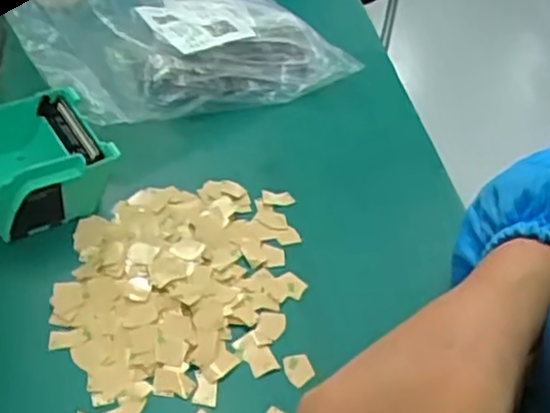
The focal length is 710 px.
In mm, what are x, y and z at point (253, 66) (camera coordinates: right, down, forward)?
(-15, -98, 502)

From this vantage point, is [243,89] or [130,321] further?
[243,89]

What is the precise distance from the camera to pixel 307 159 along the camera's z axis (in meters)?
0.50

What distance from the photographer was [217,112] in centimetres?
48.6

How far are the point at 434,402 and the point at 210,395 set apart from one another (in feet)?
0.42

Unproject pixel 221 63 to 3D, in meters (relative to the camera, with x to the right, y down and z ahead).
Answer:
(-0.036, -0.098, 0.488)

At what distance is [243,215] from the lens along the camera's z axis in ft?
1.40

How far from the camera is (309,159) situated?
0.50 m

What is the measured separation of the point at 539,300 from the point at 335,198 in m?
0.23

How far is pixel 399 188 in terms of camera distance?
0.50m

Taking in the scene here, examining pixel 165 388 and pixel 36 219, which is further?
pixel 36 219

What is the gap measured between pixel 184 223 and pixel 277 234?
0.06m

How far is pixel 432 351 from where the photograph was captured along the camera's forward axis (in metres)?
0.26

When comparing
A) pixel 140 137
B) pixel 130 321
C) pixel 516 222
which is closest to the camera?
pixel 516 222

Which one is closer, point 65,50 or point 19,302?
point 19,302

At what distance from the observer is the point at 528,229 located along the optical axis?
312 millimetres

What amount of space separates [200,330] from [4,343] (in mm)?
96

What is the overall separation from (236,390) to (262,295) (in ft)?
0.19

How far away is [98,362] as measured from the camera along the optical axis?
1.138ft

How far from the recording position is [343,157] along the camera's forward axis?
0.50m

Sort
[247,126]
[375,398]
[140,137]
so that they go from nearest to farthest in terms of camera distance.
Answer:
1. [375,398]
2. [140,137]
3. [247,126]

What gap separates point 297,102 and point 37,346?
24.9 cm

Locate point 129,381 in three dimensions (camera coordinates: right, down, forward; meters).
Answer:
(-0.070, 0.084, 0.342)
